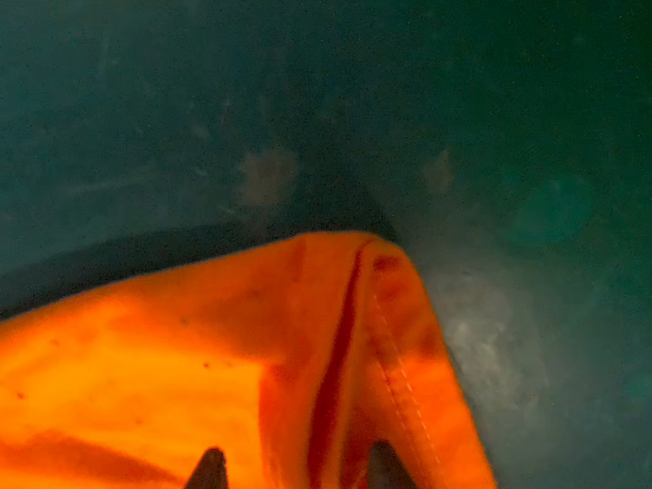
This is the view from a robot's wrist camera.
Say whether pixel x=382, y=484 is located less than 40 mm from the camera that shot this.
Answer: No
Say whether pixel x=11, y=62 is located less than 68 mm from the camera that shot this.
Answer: No
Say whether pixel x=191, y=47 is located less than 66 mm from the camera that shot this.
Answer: No
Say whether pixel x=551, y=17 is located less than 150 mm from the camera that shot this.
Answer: Yes
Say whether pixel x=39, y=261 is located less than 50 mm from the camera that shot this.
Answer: No
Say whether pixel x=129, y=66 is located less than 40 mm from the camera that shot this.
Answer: No
